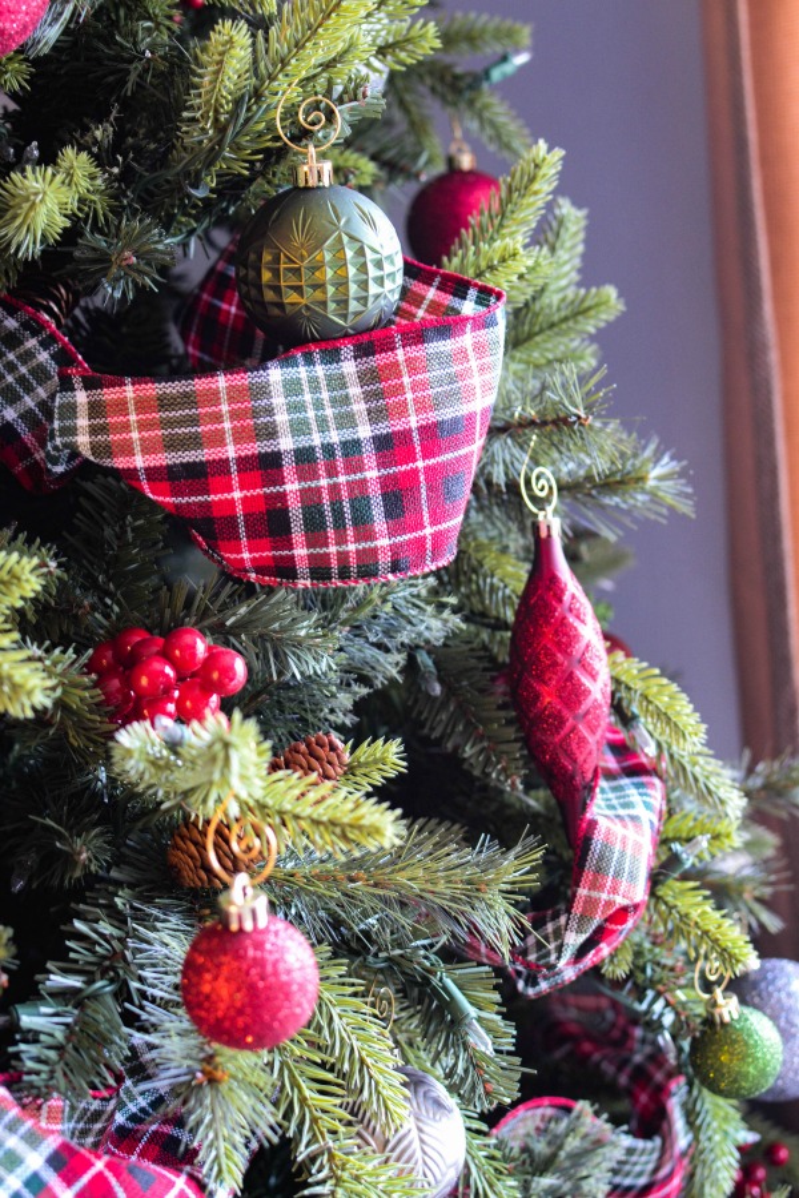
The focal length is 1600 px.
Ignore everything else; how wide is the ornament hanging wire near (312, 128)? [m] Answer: about 0.021 metres
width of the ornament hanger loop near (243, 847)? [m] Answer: about 0.027 metres
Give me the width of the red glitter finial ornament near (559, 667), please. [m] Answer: about 0.037 metres
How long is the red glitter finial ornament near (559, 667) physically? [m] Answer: about 0.146 metres
